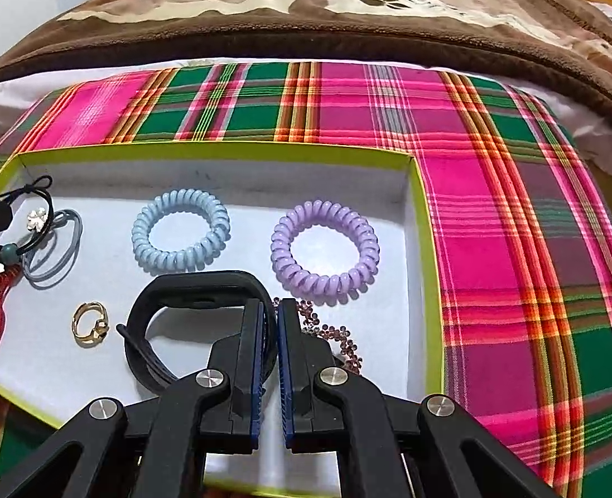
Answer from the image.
(1) Of the point at (325, 107) and the point at (501, 407), which sits deeper in the scene?
(A) the point at (501, 407)
(B) the point at (325, 107)
Solution: B
(2) Estimate the extra distance from the camera to the point at (117, 305) compared with the point at (322, 459).
(A) 6.6 in
(B) 1.4 in
(C) 4.0 in
(D) 2.4 in
Solution: B
(3) Which is closer to the camera if you compare the point at (417, 228) and the point at (169, 201)?
(A) the point at (169, 201)
(B) the point at (417, 228)
Solution: B
(4) Estimate the distance that separates the point at (325, 107) and the point at (417, 228).
(A) 5.6 in
(B) 58.4 in
(C) 12.2 in
(D) 26.7 in
Solution: A
(5) distance from camera to the point at (249, 405)?
(A) 22.9 in
(B) 2.7 in
(C) 11.2 in
(D) 5.5 in
Solution: B
